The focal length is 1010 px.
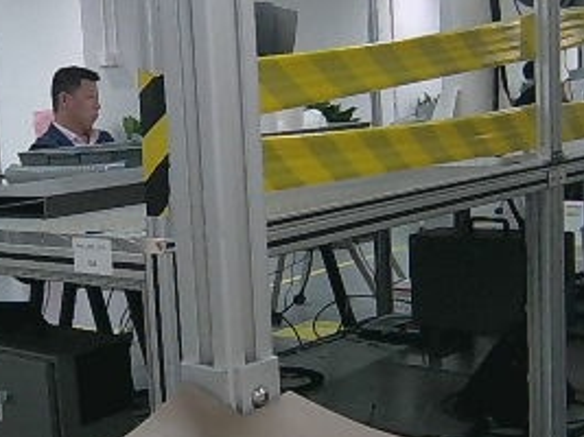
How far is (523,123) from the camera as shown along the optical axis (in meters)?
2.24

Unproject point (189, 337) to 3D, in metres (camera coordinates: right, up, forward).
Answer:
(-0.045, -0.053, 0.449)

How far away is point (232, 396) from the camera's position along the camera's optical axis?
44.1cm

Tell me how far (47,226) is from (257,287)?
1169mm

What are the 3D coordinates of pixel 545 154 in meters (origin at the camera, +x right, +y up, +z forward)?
(0.526, 0.134, 2.243)

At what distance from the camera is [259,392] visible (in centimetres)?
44.9

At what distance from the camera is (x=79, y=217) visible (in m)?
1.64

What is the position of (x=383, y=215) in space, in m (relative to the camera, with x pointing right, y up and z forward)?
(0.146, 0.005, 1.684)

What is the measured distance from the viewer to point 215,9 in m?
0.42

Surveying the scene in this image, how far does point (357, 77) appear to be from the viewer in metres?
1.72

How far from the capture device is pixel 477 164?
2024mm

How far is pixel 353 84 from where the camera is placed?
171.0cm

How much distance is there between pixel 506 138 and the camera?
218.2 centimetres
